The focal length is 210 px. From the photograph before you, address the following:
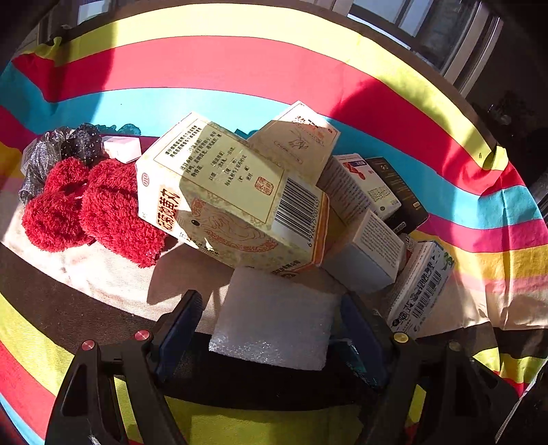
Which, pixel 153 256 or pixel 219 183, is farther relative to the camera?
pixel 153 256

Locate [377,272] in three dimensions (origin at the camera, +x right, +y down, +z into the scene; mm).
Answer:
(63, 22, 112)

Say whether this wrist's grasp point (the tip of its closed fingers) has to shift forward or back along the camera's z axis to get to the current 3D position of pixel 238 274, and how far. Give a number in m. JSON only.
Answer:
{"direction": "back", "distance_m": 0.025}

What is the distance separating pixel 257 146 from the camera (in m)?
0.116

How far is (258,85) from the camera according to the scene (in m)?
0.164

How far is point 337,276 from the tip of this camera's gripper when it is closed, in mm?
47

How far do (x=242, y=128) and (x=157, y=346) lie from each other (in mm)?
194

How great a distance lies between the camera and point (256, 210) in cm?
8.6

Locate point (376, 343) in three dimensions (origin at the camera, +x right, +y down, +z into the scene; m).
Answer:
(0.042, 0.043, 0.068)

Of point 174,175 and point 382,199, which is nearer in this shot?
point 174,175

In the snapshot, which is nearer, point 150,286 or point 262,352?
point 262,352

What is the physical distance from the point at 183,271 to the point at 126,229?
1.69 inches

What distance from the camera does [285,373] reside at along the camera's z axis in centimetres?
10.2

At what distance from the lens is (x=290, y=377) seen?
3.99 inches

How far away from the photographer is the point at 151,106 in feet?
0.555

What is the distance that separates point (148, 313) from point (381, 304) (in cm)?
15.7

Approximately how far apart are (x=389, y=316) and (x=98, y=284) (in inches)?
7.43

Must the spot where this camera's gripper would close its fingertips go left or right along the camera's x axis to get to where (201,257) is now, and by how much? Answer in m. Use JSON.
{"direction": "left", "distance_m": 0.043}

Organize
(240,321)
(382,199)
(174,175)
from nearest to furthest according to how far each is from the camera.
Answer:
(174,175) < (240,321) < (382,199)

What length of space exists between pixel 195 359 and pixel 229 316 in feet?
0.119

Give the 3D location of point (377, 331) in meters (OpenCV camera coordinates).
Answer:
(0.044, 0.040, 0.074)

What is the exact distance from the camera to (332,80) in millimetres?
159

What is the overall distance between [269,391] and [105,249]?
13.6 cm

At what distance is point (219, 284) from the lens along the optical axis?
122 millimetres

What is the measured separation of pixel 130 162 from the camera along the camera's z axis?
11.8 centimetres

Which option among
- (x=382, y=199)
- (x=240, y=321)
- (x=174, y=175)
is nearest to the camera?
(x=174, y=175)

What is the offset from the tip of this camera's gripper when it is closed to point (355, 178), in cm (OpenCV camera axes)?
(6.5, -7.9, 1.9)
